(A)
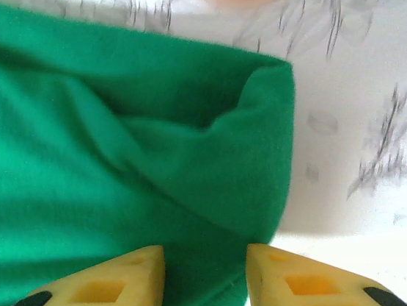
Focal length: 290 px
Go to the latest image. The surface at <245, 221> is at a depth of 9.2 cm.
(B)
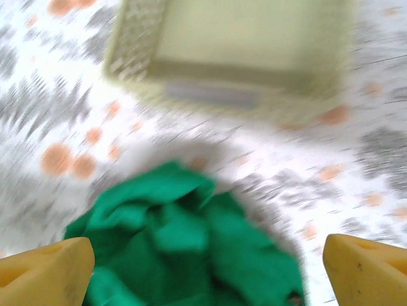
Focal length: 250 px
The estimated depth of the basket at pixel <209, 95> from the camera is 29.5 cm.
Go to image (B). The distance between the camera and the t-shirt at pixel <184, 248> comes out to 19.4 cm.
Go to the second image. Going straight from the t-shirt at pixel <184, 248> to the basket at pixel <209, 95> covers 17.6 cm.
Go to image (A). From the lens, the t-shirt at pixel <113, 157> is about 9.1 cm away.
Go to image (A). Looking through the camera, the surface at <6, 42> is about 9.0 cm away.
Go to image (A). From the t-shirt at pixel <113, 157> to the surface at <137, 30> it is 4.2 cm.
